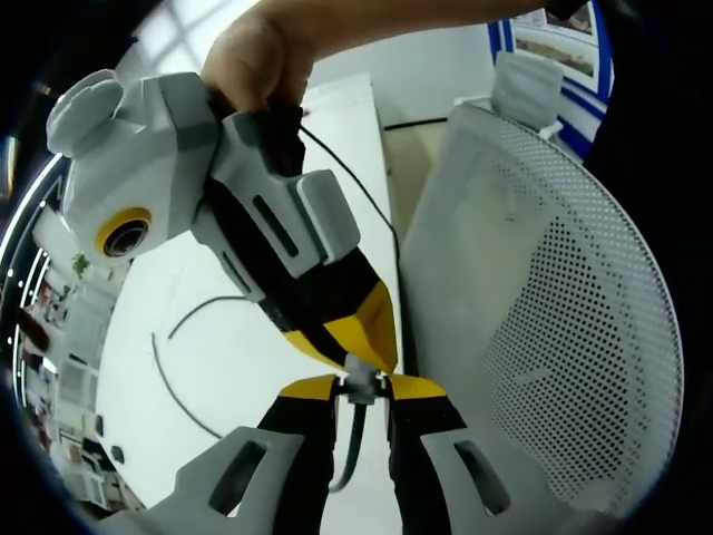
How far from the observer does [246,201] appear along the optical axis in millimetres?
74

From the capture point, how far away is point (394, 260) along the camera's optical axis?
1.121 feet

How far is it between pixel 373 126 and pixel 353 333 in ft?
2.306

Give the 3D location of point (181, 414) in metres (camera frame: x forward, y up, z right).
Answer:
(0.280, -0.267, -0.333)

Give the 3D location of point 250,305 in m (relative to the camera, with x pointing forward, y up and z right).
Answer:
(0.369, -0.061, -0.188)

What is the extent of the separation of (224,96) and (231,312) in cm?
38.6

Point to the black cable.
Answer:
[208,301]

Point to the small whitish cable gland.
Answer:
[360, 382]

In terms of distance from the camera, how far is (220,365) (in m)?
0.320

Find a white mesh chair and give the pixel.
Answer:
[536, 312]

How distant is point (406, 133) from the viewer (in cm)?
200.9

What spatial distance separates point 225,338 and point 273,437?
14.35 inches

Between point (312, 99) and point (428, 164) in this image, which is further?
point (428, 164)

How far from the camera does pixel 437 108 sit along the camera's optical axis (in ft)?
5.894

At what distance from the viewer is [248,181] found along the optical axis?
7.0 cm

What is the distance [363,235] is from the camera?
0.382m

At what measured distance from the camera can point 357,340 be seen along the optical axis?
0.090m

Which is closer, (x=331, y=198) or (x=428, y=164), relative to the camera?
(x=331, y=198)

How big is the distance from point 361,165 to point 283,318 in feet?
1.553

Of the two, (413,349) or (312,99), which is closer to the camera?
(413,349)
